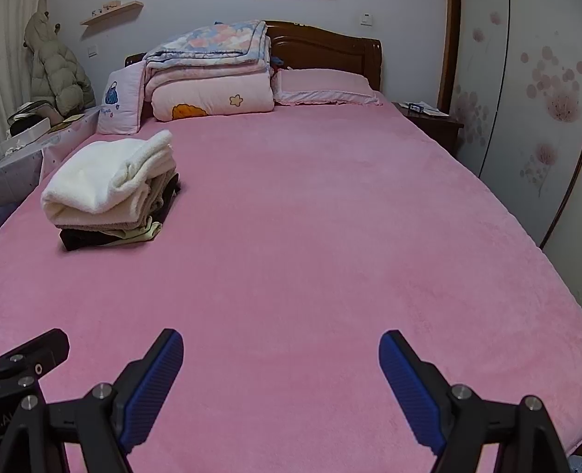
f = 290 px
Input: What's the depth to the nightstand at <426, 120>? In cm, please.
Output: 155.3 centimeters
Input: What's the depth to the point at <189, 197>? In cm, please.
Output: 68.5 centimeters
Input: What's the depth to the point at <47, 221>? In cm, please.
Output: 62.4 centimeters
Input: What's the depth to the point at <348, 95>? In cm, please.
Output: 146.0 centimeters
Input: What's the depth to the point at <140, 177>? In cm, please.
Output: 53.4 centimeters
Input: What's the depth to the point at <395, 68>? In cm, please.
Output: 172.6 centimeters
